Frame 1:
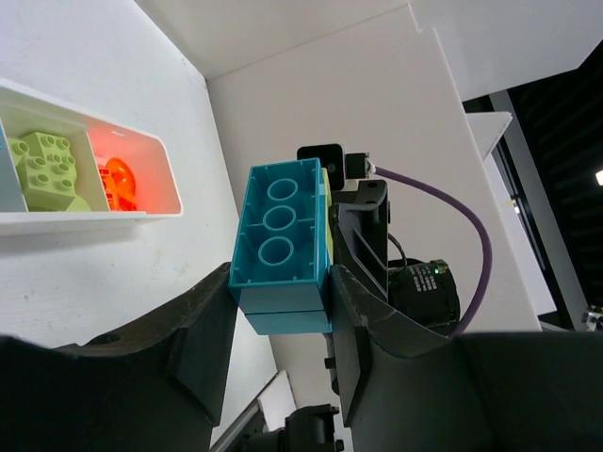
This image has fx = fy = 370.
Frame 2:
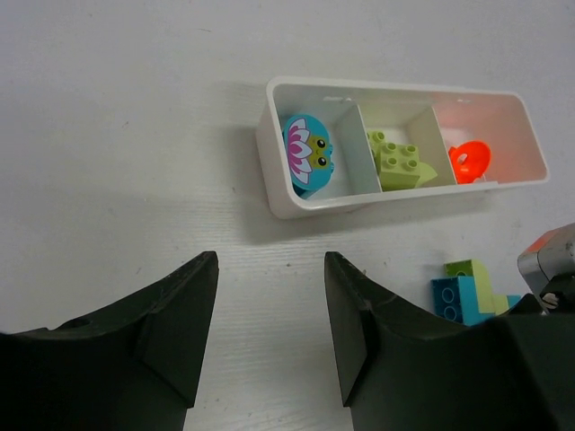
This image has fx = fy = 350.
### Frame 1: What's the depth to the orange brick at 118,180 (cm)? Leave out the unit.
39.3

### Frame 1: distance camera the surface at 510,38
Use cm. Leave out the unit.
105.8

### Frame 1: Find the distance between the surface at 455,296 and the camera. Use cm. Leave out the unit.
29.8

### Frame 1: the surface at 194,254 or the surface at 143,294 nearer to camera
surface at 143,294

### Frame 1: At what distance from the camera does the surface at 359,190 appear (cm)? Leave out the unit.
27.0

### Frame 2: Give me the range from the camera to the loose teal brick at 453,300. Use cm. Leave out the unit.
30.4

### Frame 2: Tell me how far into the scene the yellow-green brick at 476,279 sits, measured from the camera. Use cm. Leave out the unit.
30.7

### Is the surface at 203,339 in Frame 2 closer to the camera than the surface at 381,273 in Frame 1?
yes

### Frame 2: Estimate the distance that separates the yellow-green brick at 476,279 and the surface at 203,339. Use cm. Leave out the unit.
26.8

